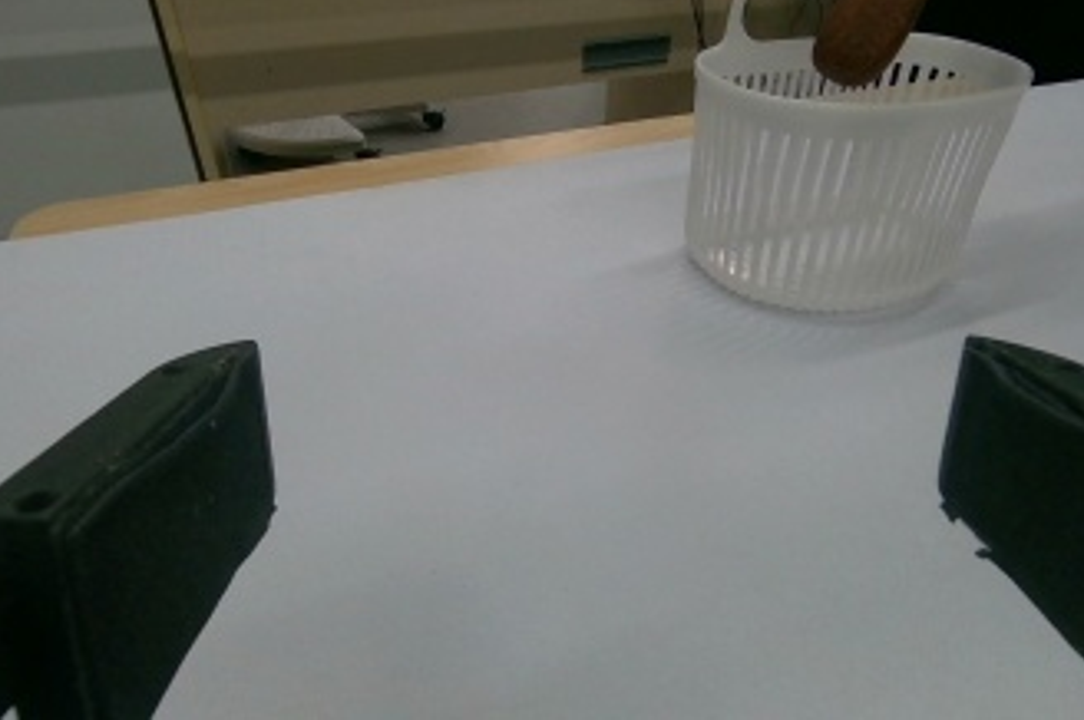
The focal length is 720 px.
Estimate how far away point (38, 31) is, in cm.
113.2
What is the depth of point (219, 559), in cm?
8.0
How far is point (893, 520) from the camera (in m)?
0.218
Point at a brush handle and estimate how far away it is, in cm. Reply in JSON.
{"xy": [870, 18], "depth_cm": 27.6}
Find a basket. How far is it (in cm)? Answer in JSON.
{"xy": [837, 170], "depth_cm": 27.0}
